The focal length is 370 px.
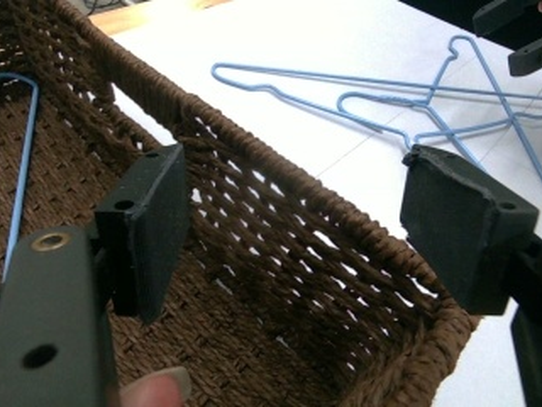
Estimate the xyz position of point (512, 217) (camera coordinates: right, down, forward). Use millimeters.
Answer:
(49, 3, 75)

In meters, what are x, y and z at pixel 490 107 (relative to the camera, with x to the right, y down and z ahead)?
(0.249, -0.109, 0.414)

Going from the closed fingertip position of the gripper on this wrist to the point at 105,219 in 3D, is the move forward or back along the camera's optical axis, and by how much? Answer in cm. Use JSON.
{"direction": "back", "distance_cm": 3.4}

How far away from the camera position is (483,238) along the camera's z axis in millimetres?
78

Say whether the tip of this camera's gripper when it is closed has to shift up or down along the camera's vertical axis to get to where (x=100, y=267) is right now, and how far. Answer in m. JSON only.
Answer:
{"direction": "down", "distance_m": 0.017}

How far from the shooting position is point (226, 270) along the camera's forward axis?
0.233m

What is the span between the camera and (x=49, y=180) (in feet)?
0.884

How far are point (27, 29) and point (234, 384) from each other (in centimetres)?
29.6

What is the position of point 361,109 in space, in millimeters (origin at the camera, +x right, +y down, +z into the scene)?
(95, -98, 384)

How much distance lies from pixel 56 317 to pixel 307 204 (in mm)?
103

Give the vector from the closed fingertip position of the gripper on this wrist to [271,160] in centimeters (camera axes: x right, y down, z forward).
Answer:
(-0.5, -1.3, 4.3)

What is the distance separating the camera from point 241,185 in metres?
0.175

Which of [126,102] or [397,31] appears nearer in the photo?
[126,102]

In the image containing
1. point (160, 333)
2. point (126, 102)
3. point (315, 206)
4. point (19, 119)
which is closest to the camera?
point (315, 206)

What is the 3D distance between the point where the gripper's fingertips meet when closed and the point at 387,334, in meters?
0.079

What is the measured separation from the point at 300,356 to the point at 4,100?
0.325 meters

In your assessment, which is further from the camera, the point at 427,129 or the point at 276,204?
the point at 427,129

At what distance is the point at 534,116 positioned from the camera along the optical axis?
40.8cm

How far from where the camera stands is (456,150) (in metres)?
0.358

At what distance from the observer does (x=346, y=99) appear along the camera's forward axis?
15.46 inches

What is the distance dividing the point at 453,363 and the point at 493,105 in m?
0.410

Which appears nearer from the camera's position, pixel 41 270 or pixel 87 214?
pixel 41 270

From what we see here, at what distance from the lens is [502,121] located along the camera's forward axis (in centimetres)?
39.4

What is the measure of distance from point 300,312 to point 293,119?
221 mm

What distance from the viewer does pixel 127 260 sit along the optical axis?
76 millimetres

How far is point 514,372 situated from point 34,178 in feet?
1.140

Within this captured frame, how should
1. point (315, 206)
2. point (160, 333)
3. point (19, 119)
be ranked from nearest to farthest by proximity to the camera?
1. point (315, 206)
2. point (160, 333)
3. point (19, 119)
